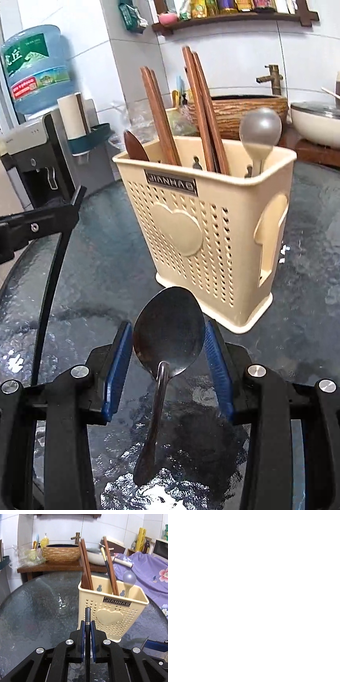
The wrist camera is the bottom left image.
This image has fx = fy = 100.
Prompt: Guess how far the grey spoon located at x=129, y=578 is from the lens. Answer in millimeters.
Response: 205 millimeters.

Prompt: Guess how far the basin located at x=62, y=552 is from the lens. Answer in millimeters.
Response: 679 millimeters.

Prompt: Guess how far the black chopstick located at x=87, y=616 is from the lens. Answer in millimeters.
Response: 121 millimeters.

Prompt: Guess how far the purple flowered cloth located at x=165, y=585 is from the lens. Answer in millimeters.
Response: 606 millimeters.

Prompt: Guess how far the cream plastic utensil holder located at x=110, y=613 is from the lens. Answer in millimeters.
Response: 185 millimeters.

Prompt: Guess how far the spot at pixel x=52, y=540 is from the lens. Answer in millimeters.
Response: 941 millimeters.

